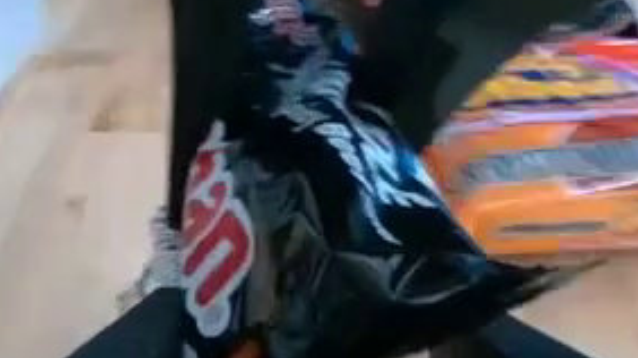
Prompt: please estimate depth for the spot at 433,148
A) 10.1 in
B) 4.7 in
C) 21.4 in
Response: A

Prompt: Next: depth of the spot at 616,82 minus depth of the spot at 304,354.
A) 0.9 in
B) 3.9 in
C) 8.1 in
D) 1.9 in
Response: C

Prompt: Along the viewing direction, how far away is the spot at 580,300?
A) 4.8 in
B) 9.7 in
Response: B

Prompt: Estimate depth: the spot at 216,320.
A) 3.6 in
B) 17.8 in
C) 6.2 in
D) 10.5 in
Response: A

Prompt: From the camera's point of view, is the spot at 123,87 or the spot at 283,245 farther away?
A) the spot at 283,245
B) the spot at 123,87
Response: B

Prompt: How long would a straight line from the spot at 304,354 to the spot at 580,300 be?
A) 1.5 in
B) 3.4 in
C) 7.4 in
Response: C

